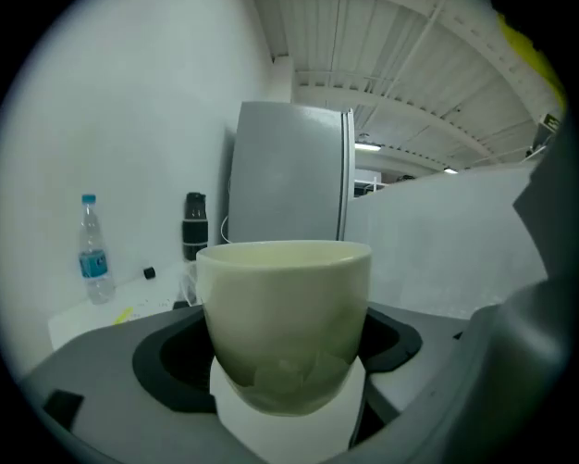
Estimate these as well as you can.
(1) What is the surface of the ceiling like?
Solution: White with ridges and beams.
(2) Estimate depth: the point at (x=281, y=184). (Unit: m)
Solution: 0.567 metres.
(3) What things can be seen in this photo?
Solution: A pale cup, a clear plastic bottle with a blue cap, a dark bottle, a tall grey cabinet or fridge, white walls, ceiling lights and parts of the gripper.
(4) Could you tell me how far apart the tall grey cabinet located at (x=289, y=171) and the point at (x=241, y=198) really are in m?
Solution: 0.232 metres.
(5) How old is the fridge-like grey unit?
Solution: Can't tell from the photo.
